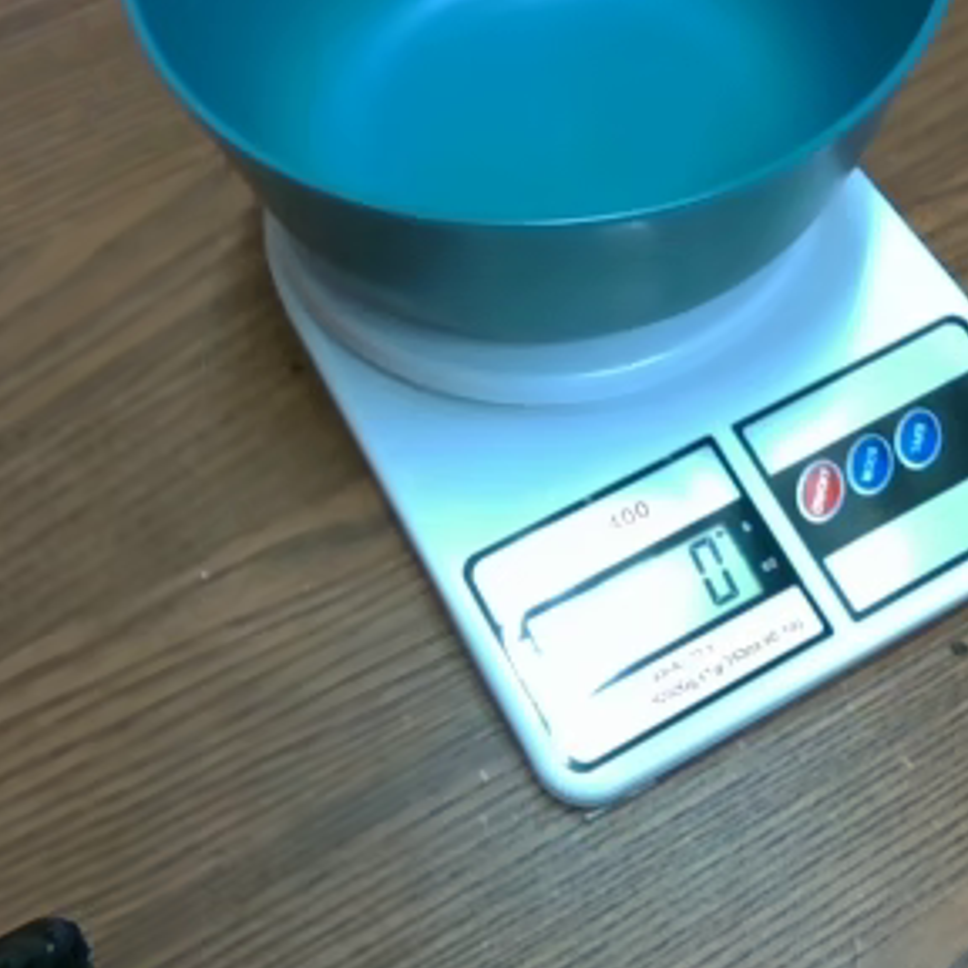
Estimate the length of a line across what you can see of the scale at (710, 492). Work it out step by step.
Real size ≈ 15.2 cm
Edge pixels: (406, 532), (915, 238)
Size in pixels = √((915 − 406)² + (532 − 238)²) = 588 px
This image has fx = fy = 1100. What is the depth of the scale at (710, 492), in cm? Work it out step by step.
Distance from the camera = focal length × real size / size in pixels = 1100 × 15.2 / 588 = 28.4 cm
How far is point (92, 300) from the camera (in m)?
0.305
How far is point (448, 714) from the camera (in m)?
0.261
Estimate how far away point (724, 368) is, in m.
0.270
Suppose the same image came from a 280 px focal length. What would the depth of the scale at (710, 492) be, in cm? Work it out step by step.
Distance from the camera = focal length × real size / size in pixels = 280 × 15.2 / 588 = 7.2 cm
